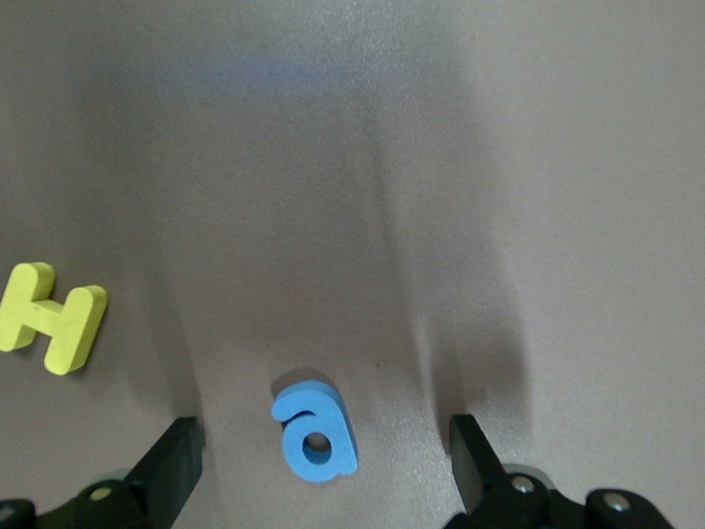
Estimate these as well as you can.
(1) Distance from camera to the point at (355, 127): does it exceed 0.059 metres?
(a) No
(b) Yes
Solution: b
